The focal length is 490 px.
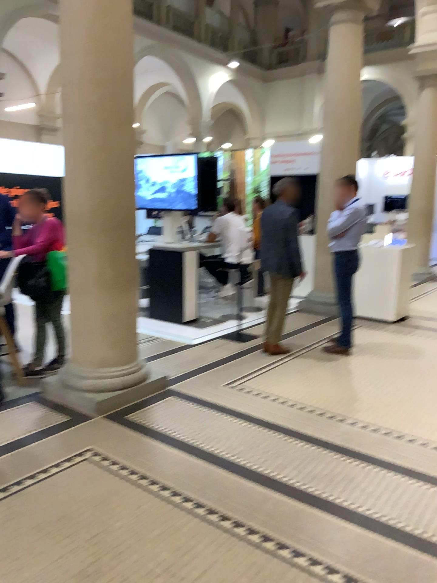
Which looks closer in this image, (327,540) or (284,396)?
(327,540)

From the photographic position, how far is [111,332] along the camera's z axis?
3.69 meters

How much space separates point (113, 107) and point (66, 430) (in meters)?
2.25

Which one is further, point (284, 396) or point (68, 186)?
point (284, 396)

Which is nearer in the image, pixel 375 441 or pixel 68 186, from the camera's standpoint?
pixel 375 441

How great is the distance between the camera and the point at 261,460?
2924 mm

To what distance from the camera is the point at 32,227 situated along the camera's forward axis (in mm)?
4070

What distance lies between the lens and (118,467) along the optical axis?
2797mm

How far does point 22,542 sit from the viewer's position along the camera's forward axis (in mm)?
2184

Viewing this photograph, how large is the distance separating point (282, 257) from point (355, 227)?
0.84 meters

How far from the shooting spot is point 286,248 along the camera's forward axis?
4.73 metres

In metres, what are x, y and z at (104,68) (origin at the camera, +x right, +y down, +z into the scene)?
(-0.79, -1.53, 3.35)

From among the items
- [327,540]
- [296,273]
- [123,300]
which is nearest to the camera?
[327,540]

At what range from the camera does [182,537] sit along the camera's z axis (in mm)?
2236

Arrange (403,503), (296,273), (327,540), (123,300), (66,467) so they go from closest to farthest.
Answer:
(327,540), (403,503), (66,467), (123,300), (296,273)

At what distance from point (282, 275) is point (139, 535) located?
2.99m

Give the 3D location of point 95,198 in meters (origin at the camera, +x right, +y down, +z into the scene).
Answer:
(-0.88, -0.65, 3.45)

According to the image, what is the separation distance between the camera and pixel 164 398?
3.82m

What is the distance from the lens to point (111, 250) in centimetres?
359

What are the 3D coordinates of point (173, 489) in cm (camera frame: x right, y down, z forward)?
(-25, 107, 260)

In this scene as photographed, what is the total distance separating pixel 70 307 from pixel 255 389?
5.36 ft

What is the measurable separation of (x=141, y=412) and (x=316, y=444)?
4.19 ft

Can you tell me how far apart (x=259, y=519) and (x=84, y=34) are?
126 inches
